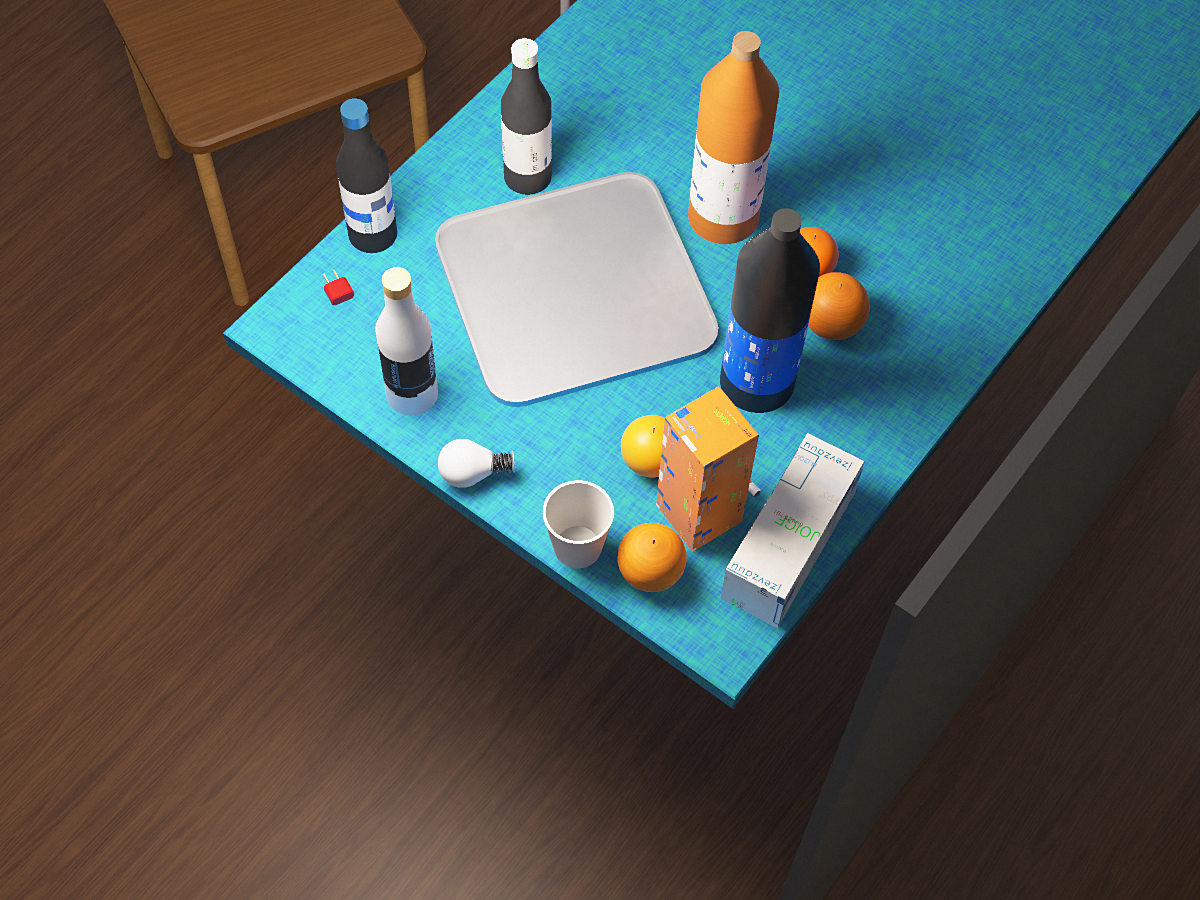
Please give distance of the tray @ [574, 288] from the bottle @ [365, 183]. No need to be exact.
roughly 28 cm
Pixel [1076, 511] nearer to the lens than the bottle @ [365, 183]?
no
depth from camera for pixel [642, 581]
No need to be exact.
roughly 190 cm
What depth would a depth sensor at the camera report for the tray @ [574, 288]? No need to be exact.
roughly 213 cm
Looking at this photo, what's the depth of the bulb @ [470, 463]? No need to be exact.
roughly 196 cm
What distance separates the plug @ [338, 290] from the camera? No need to be exact.
roughly 211 cm
At what distance from the camera does pixel [686, 74] appear? No need to be exact.
roughly 231 cm
